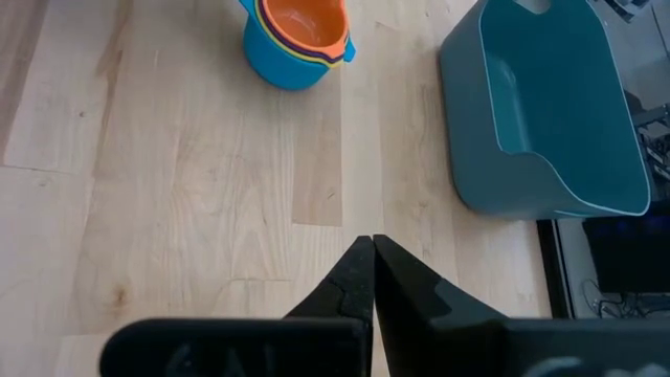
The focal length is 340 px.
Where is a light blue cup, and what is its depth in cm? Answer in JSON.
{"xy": [289, 72], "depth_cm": 27.8}
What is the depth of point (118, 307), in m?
0.210
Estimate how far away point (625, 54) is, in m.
3.153
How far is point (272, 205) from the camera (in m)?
0.277
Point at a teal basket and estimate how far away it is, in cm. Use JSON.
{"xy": [527, 95], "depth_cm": 48.5}
